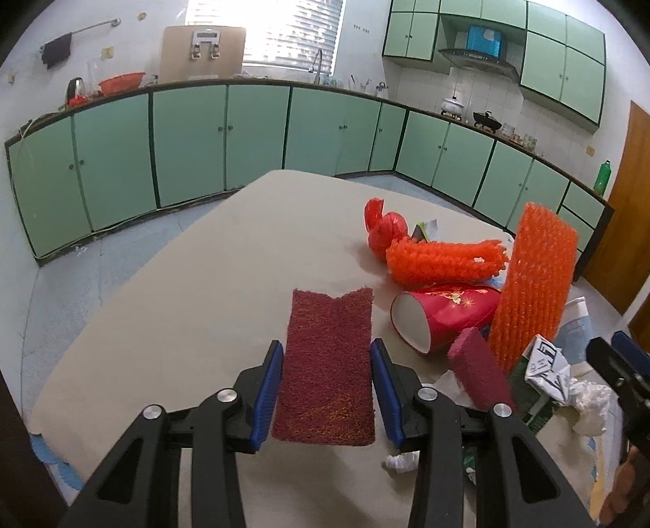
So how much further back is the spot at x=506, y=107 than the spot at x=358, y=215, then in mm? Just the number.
1337
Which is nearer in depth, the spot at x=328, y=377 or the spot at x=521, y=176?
spot at x=328, y=377
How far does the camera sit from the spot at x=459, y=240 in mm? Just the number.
374
